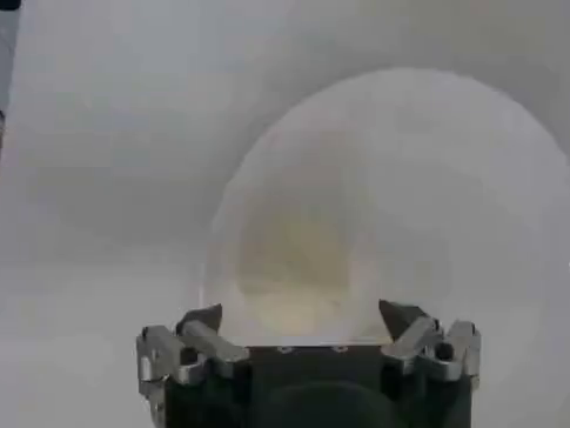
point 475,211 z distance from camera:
11.8 inches
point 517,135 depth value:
11.3 inches
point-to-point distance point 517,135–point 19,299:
14.7 inches
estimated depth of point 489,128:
11.3 inches
